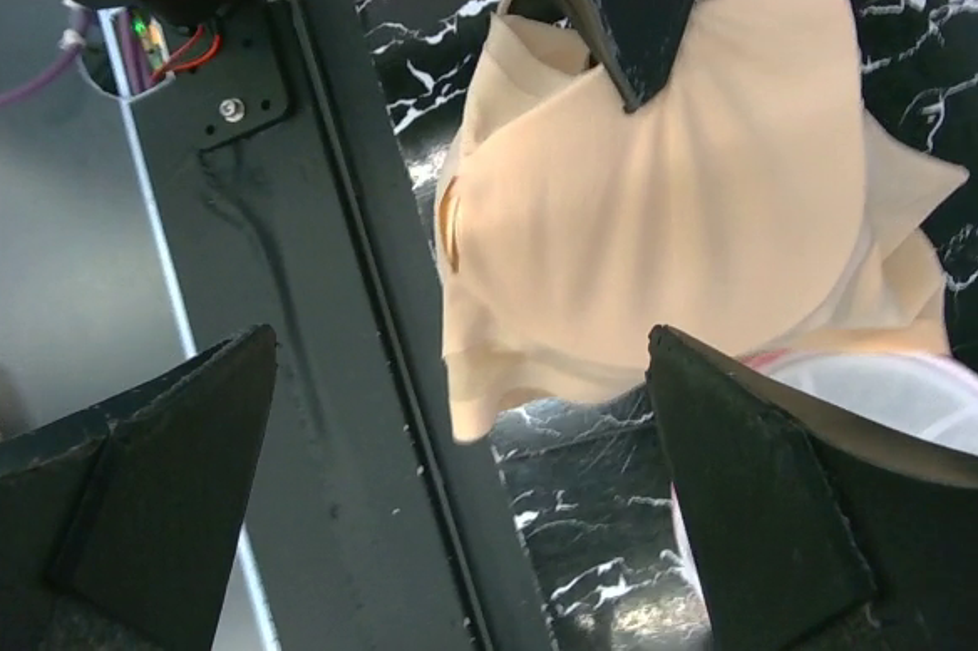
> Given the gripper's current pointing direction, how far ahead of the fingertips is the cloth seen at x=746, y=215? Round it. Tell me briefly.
About 6 cm, forward only.
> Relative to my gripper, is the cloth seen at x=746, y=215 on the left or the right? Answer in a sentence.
The answer is right.
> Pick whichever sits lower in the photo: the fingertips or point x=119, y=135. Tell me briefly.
In the photo, the fingertips appear lower than point x=119, y=135.
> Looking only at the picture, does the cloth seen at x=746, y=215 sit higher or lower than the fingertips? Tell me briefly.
The cloth seen at x=746, y=215 is higher in the picture.
